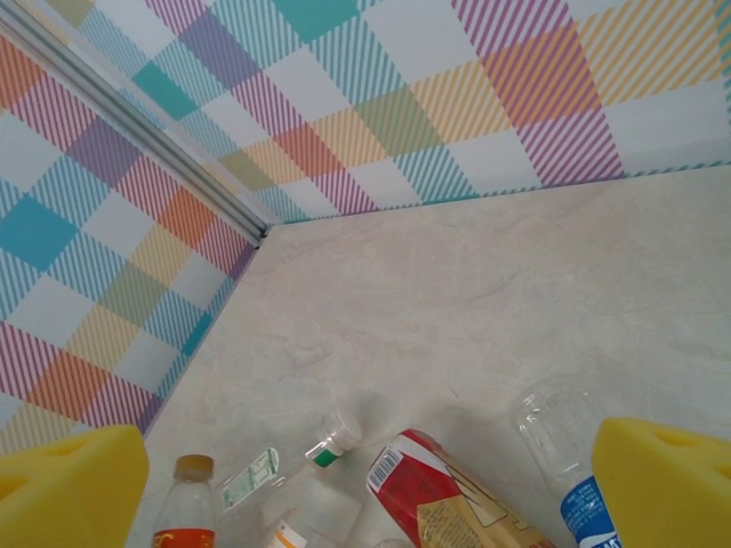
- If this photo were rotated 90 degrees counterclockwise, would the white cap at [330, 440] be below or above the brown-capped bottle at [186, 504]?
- Above
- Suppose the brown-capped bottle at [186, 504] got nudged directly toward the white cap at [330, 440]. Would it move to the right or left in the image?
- Right
